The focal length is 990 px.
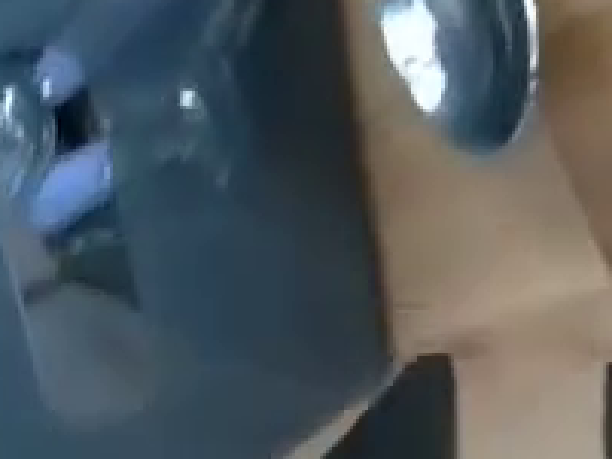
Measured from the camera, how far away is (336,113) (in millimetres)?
182

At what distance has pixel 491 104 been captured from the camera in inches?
5.41

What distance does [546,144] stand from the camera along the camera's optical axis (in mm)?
151

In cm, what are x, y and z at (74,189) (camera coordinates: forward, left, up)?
(15.0, 3.3, 0.6)

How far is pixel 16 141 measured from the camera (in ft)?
0.473

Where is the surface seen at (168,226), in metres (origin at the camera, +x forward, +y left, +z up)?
(0.161, 0.021, 0.001)

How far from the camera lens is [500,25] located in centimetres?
13.4

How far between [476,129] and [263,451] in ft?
0.246

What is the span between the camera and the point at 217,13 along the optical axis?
163mm

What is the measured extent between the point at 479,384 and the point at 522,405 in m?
0.010

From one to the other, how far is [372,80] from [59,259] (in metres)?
0.065

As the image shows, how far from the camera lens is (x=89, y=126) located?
0.495ft

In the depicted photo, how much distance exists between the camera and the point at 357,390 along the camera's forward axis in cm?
19.5

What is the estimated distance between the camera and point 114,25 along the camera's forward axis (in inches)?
5.98

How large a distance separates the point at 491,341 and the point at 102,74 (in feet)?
0.263

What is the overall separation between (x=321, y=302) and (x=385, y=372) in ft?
0.083

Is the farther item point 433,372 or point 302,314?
point 302,314

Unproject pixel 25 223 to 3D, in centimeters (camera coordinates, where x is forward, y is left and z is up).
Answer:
(14.6, 3.9, 0.1)

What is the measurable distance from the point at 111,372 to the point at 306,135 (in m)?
0.053

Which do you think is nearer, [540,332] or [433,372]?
[433,372]
